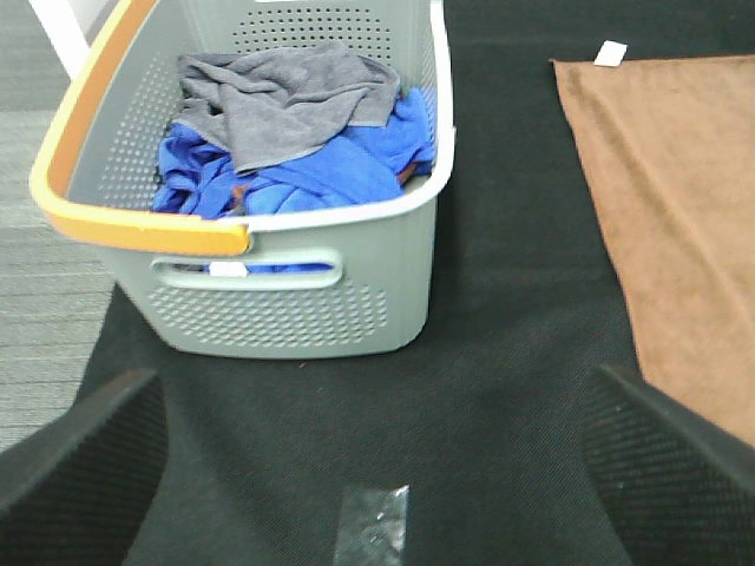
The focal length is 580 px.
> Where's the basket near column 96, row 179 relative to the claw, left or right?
left
